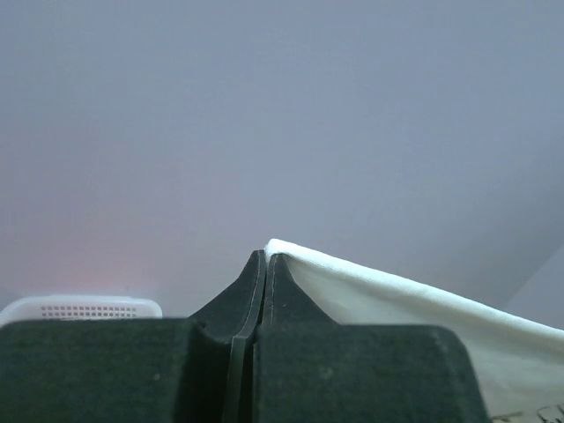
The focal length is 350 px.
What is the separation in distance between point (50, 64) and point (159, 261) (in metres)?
0.344

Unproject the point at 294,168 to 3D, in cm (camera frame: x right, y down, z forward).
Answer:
(1.7, -7.6, 55.7)

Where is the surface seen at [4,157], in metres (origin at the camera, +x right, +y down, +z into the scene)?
(-0.376, -0.079, 0.459)

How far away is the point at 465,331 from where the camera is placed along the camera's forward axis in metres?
0.198

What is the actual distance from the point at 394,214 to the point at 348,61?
0.308m

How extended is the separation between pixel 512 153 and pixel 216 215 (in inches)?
21.36

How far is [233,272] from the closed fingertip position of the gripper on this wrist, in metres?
0.542

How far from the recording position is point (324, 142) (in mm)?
538

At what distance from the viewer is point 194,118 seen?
0.477 meters

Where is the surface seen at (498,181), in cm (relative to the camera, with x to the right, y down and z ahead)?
(41.1, -6.7, 65.7)

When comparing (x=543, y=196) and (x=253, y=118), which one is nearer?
(x=253, y=118)

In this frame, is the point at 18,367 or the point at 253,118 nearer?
the point at 18,367

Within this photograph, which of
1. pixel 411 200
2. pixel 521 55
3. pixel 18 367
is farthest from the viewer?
pixel 411 200

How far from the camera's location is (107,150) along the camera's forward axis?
1.577ft

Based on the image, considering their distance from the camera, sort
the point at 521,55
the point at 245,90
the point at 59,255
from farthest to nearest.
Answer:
the point at 59,255 → the point at 521,55 → the point at 245,90

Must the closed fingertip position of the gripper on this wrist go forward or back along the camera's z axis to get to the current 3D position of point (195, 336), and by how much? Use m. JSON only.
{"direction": "back", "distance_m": 0.110}

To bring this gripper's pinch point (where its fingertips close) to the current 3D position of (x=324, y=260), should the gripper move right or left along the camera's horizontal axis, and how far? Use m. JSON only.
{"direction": "right", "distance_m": 0.026}

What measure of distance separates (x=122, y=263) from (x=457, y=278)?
745mm

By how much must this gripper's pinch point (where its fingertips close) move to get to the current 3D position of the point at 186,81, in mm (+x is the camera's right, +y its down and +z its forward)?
(-121, -193, 297)

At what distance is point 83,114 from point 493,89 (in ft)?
1.970

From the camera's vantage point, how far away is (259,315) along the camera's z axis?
0.083 meters

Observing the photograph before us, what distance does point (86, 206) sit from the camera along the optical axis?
52.8 centimetres

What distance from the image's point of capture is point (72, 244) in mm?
565

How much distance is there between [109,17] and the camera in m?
0.386

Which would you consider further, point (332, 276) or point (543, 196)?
point (543, 196)

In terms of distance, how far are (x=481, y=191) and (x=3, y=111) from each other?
2.549 feet

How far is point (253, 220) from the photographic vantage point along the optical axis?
1.983ft
